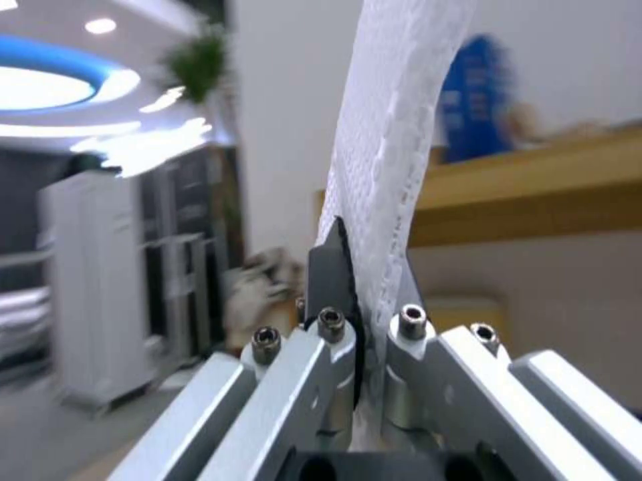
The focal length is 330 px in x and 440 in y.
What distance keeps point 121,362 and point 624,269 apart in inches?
98.45

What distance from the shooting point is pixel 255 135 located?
81.96 inches

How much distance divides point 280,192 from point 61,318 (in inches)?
58.96

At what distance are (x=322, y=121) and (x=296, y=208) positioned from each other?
16.04 inches

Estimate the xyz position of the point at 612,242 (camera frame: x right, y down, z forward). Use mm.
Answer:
(1096, 9, 1234)

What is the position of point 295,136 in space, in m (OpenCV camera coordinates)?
(-0.167, -0.454, 1.913)

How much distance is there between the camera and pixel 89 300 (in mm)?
1901

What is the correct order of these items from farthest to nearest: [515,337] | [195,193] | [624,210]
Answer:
[195,193] → [515,337] → [624,210]

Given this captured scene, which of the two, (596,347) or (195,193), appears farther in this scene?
(195,193)

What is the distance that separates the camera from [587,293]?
4.185ft

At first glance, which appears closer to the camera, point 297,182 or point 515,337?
point 515,337

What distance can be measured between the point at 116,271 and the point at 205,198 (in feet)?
3.45

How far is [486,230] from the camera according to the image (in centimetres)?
140.0

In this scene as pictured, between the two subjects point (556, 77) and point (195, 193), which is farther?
point (195, 193)

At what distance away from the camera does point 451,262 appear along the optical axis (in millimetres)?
1564

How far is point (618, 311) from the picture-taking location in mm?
1224

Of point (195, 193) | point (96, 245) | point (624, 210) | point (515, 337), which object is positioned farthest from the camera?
point (195, 193)

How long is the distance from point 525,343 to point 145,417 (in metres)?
1.93

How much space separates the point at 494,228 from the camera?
136.9 cm

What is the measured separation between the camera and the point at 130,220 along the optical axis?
2071mm

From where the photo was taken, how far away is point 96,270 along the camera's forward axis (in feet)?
6.15

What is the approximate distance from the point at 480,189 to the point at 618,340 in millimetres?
734

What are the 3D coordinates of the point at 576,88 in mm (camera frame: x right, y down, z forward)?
(932, -417, 1196)
